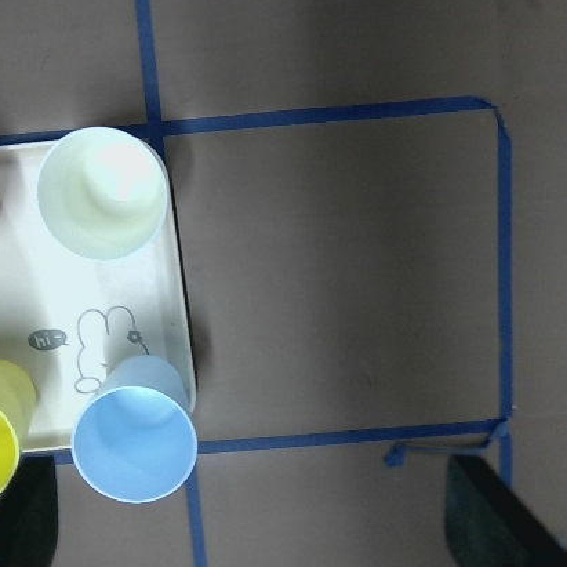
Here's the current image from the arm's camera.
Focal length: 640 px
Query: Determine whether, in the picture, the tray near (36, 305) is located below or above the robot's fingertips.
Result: above
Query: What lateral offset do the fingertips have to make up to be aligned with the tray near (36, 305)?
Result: 14 cm left
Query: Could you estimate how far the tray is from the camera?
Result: ~46 cm
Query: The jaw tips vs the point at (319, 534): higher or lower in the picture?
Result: higher
